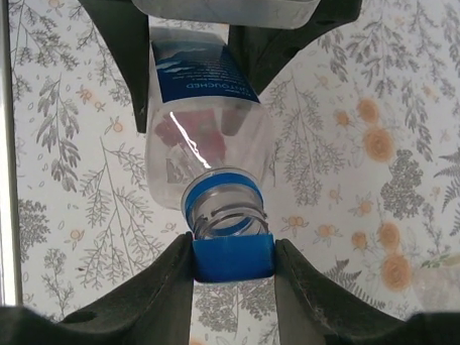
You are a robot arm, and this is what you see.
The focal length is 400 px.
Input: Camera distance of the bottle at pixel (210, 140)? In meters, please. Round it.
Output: Looks like 0.15 meters.
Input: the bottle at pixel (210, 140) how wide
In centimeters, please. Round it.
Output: Maybe 5 centimeters.
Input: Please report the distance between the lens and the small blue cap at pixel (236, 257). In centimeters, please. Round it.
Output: Looks like 13 centimeters.
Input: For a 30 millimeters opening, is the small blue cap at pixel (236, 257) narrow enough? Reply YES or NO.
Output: YES
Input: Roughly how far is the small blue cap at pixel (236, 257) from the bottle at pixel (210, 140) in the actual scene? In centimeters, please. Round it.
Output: Roughly 5 centimeters in a straight line.
